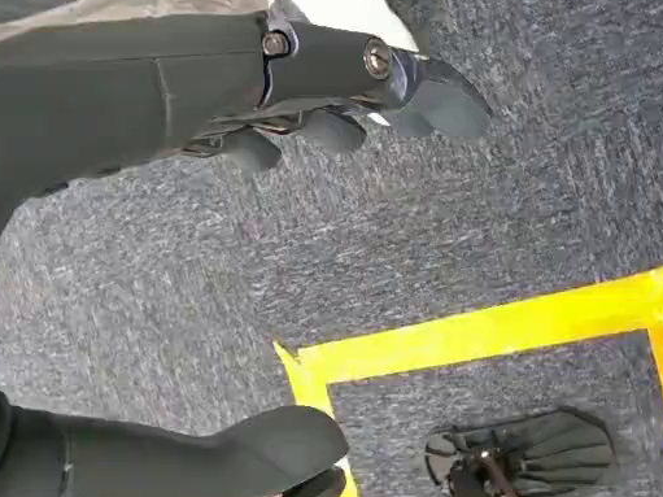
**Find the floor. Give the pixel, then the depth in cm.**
column 563, row 144, 61.5 cm

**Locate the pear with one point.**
I don't see a pear.

